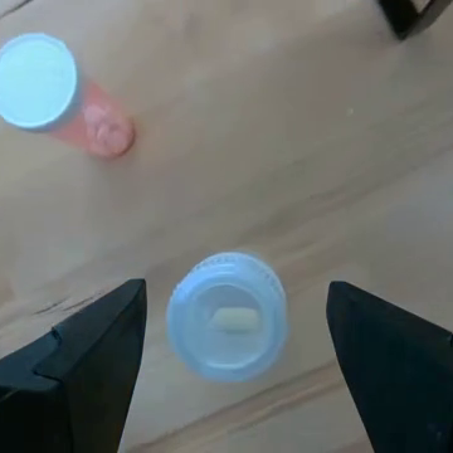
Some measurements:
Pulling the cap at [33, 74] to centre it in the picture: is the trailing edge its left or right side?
Left.
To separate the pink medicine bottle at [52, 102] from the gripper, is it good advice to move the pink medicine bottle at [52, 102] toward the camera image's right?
No.
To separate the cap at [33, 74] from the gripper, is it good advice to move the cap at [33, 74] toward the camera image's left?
Yes.
